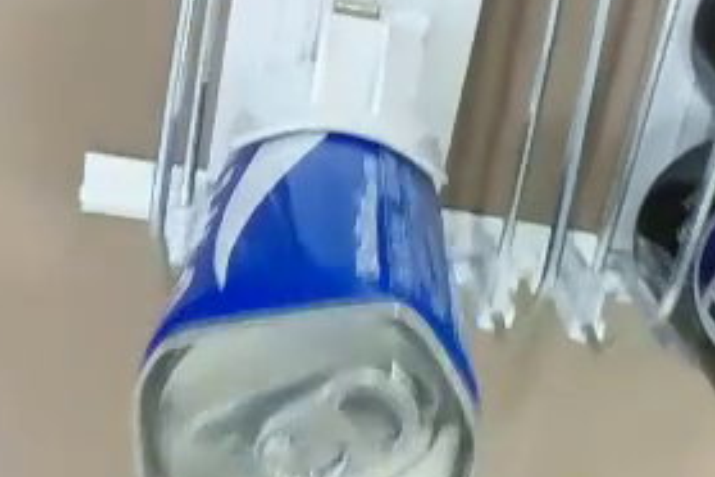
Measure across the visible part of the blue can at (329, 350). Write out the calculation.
Physical size ≈ 4.4 cm
Edges: (147, 350), (465, 350)
Size in pixels = 465 − 147 = 318 px
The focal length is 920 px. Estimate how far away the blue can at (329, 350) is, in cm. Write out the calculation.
Depth = focal length × physical size / size in pixels = 920 × 4.4 / 318 = 12.7 cm
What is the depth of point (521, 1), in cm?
24.1
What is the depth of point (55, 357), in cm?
28.0
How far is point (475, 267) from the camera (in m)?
0.269
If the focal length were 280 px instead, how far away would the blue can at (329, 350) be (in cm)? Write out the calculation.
Depth = focal length × physical size / size in pixels = 280 × 4.4 / 318 = 3.9 cm
